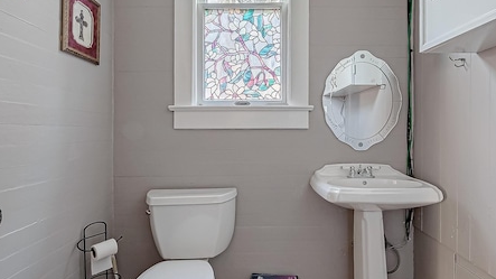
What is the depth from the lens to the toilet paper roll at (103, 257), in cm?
156.0
